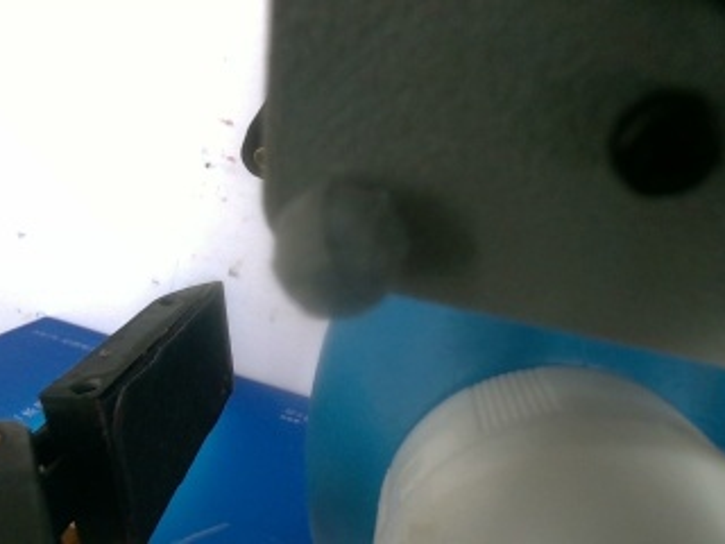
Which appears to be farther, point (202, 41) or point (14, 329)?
point (14, 329)

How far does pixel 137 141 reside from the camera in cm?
34.2

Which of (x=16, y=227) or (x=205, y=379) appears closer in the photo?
(x=205, y=379)

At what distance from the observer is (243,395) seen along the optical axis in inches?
13.83

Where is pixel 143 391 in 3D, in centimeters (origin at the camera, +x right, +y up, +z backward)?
(-3.2, -1.7, -7.3)

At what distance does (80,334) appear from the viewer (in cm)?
36.8

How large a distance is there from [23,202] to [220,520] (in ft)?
0.880

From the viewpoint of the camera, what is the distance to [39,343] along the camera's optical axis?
1.121 feet

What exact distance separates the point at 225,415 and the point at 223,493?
0.226 ft

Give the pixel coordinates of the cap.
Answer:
[576,461]

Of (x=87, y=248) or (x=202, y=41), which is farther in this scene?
(x=87, y=248)

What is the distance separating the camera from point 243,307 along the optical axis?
1.193 feet

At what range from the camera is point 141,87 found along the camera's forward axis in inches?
13.13

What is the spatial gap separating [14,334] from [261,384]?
0.168 metres

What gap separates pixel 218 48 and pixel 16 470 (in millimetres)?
317

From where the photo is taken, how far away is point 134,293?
36.9 cm

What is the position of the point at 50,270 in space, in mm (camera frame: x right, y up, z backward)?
(-227, 1, -371)

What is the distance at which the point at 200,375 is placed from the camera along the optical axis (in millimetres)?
92
